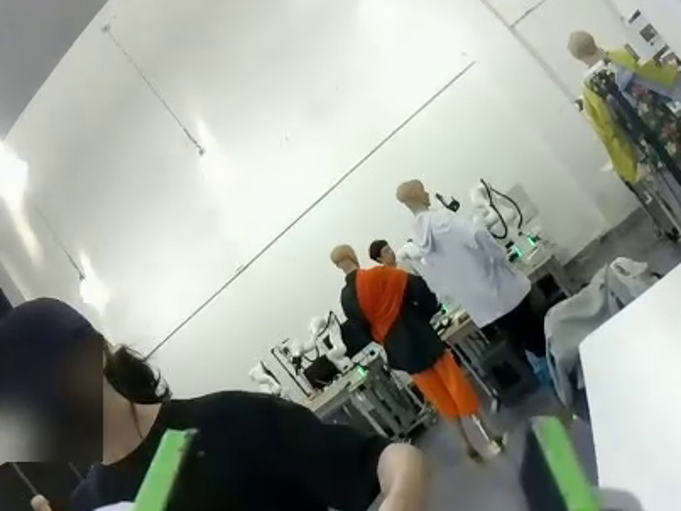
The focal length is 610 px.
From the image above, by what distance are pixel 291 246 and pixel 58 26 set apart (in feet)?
13.773

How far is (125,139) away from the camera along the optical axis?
19.498 feet

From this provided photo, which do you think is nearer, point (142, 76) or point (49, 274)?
point (142, 76)

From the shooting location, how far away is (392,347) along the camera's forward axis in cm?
342.2

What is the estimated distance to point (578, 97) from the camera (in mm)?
5491

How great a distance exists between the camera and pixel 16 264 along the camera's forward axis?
642.0 cm

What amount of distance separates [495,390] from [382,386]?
1.060 metres

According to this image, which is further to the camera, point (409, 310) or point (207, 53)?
point (207, 53)

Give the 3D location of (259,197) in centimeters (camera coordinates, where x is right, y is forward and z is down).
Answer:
(-78.2, 582.6, -56.2)

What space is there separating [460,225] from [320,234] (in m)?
2.818

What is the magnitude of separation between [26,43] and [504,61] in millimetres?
4852

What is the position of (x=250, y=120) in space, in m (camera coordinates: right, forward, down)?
(-0.870, 5.791, -1.308)

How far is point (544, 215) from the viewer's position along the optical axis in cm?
555.1

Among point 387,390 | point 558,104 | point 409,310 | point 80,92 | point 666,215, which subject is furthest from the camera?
point 80,92

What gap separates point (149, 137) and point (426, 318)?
12.460ft

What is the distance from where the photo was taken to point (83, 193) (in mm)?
6072

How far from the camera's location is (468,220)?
122.95 inches

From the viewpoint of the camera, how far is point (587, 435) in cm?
279.8

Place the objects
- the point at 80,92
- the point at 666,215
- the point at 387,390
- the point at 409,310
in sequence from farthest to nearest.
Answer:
the point at 80,92, the point at 387,390, the point at 666,215, the point at 409,310

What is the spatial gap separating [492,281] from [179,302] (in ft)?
12.564

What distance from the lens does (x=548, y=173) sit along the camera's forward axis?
5547 mm

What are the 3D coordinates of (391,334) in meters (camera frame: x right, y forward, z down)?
(0.286, 3.413, 0.443)

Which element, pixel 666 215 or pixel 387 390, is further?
pixel 387 390
